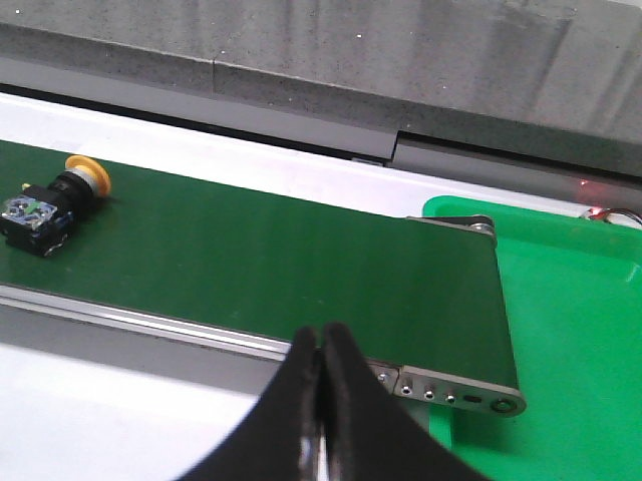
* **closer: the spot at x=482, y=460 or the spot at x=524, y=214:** The spot at x=482, y=460.
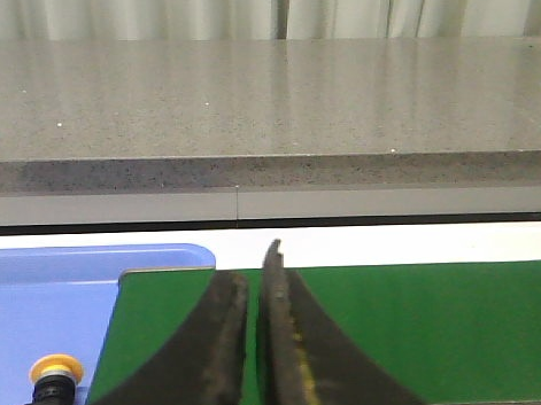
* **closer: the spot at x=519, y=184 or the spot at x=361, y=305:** The spot at x=361, y=305.
